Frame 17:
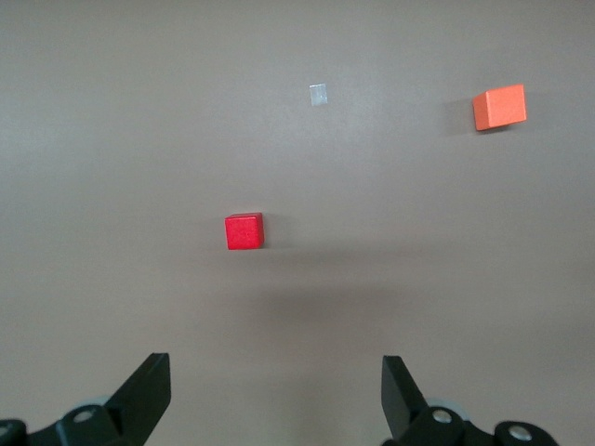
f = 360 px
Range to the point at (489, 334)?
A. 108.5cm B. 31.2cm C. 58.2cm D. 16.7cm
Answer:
C
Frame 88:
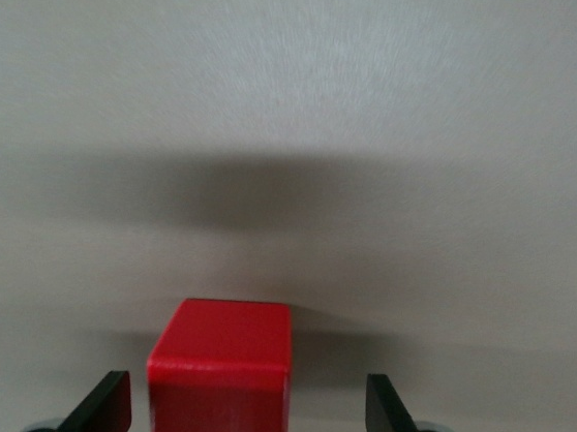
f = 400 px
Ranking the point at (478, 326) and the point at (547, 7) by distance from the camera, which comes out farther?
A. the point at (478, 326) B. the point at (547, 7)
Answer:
A
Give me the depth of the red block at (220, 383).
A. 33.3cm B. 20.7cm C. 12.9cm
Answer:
C
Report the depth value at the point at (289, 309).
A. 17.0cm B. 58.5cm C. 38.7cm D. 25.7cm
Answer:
A
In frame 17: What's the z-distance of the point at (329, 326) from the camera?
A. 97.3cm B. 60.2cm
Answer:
B
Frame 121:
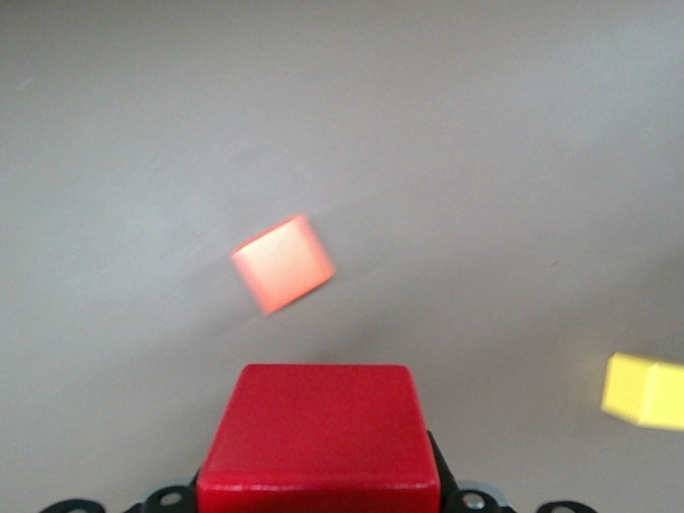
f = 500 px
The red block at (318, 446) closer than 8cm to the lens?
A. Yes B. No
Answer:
B
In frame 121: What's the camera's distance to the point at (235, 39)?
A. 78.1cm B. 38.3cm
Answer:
B
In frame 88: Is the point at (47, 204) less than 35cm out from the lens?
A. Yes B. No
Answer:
A
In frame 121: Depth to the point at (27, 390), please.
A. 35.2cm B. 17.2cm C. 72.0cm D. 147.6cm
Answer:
A
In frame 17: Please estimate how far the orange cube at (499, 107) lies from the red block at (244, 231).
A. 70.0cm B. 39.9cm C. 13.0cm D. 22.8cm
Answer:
B
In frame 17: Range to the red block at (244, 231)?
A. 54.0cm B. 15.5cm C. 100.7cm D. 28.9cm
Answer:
A
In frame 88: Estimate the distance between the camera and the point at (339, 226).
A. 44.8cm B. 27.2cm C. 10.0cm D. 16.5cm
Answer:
D
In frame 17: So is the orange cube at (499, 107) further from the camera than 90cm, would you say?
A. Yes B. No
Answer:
B
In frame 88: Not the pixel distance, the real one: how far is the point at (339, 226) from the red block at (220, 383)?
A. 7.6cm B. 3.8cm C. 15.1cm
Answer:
A
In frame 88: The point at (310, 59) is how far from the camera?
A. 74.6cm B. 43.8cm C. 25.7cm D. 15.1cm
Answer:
D
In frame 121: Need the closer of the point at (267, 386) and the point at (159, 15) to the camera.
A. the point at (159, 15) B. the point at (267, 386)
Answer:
B
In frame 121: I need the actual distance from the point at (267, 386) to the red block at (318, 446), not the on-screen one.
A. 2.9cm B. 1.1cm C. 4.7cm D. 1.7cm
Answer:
A
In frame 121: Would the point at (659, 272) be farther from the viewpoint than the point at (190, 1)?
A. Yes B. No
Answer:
A
